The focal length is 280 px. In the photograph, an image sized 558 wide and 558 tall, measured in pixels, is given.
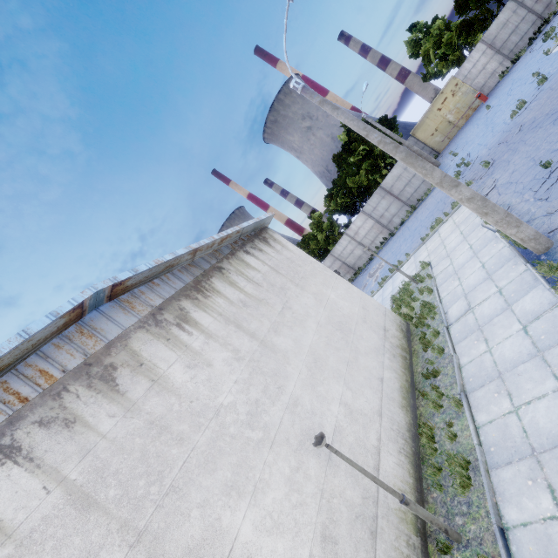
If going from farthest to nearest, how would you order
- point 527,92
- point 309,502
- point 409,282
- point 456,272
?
point 527,92 > point 409,282 > point 456,272 > point 309,502

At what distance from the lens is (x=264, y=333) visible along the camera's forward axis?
811 cm

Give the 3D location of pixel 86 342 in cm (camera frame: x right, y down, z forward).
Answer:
(-390, 128, 566)

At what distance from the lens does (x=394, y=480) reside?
6.66 m

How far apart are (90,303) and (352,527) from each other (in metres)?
7.02

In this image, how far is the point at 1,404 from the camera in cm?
440

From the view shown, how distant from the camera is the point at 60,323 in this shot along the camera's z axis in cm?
535

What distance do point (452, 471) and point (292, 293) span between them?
21.0 ft

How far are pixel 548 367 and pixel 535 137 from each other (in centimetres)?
1250

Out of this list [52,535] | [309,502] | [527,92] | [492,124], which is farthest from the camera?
[492,124]

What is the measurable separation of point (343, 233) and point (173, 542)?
29.4 m

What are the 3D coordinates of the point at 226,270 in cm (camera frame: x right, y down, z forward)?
(-177, -28, 934)

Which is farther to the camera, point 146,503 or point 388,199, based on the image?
point 388,199

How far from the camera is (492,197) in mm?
13094

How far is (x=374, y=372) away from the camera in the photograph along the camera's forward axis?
30.0 ft

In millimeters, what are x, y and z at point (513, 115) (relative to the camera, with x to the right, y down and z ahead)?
(14212, -9924, 16938)

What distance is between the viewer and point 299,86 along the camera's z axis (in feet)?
27.5

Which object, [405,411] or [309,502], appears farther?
[405,411]

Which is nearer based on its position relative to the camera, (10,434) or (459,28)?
(10,434)

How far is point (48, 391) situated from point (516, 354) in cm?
1000

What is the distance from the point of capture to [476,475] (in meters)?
5.92

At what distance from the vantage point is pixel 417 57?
3869 centimetres

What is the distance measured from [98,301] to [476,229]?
47.9 feet
